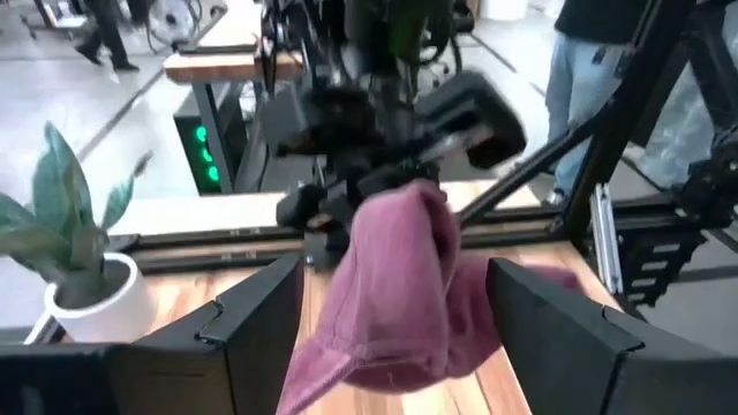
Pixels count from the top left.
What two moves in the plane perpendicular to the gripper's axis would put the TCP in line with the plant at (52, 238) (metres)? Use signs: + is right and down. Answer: [-0.319, 0.091]
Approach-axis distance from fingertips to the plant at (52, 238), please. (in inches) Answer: 9.0
